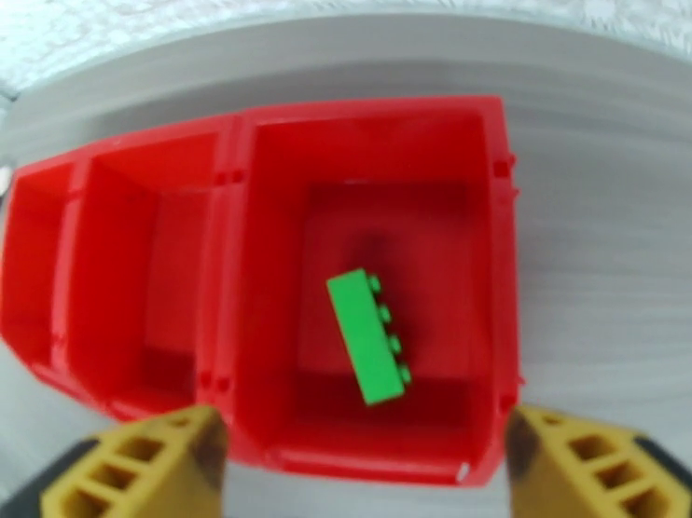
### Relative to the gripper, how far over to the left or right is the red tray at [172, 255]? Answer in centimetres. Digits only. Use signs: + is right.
-14.1

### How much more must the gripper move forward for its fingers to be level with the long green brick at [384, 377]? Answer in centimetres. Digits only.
6.9

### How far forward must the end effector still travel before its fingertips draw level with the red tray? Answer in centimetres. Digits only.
15.6

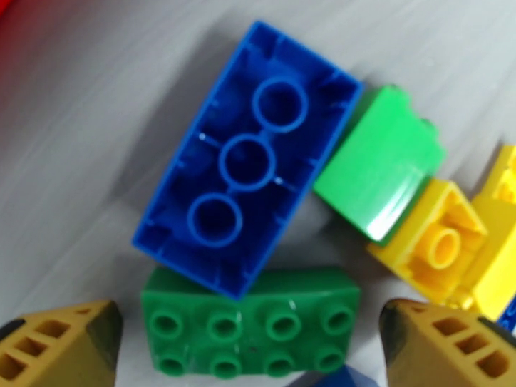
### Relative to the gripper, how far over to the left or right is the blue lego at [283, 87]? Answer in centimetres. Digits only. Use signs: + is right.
0.8

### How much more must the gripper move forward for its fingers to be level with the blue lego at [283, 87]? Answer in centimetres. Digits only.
1.7

